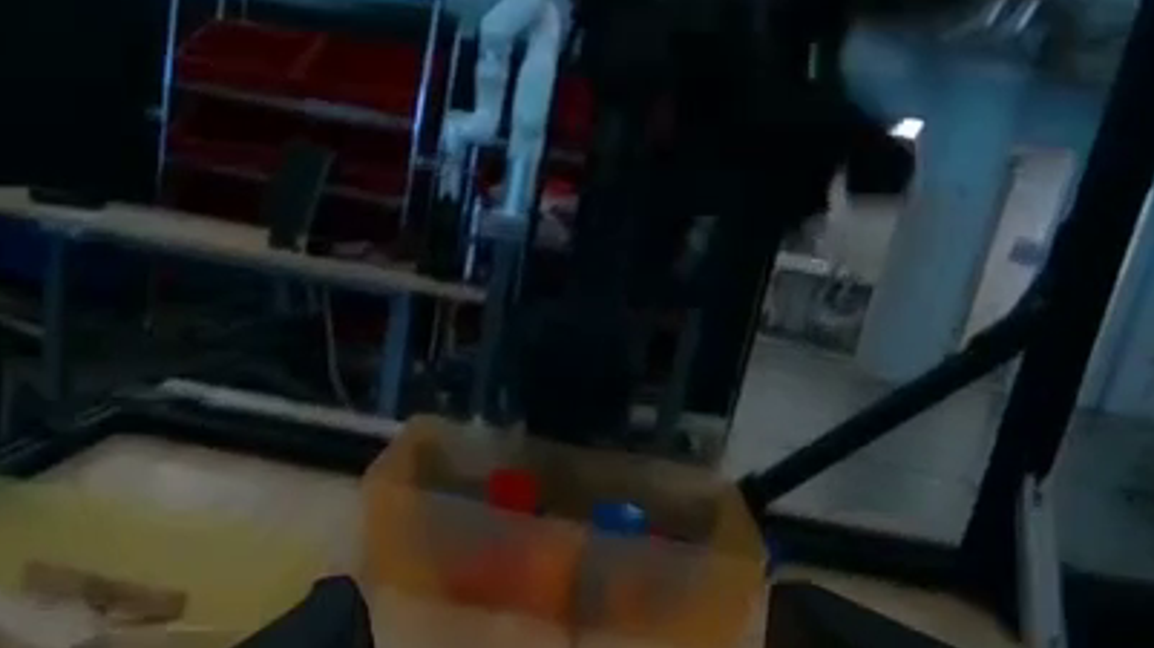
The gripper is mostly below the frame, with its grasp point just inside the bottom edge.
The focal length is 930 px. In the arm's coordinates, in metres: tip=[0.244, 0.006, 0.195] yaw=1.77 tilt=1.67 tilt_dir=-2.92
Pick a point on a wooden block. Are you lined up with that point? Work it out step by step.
Wooden block: pixel (38, 640)
Going straight down, the gripper lands: below the picture
Offset right in the picture ≈ -0.165 m
Offset up in the picture ≈ 0.230 m
Picture right, in the arm's axes = (cos(yaw), sin(yaw)) = (cos(1.77), sin(1.77)) = (-0.198, 0.980)
Picture up, in the arm's axes = (-sin(yaw), cos(yaw)) = (-0.980, -0.198)
Move = offset right × picture right + offset up × picture up = -0.165 × (-0.198, 0.980) + 0.230 × (-0.980, -0.198) = (-0.193, -0.207) m
Goal = tip + move = (0.244, 0.006) + (-0.193, -0.207) = (0.051, -0.201) m
Length of the move = √((-0.193)² + (-0.207)²) = 0.283 m
Lined up (within 0.02 m)? 0.283 ≥ 0.02, so no
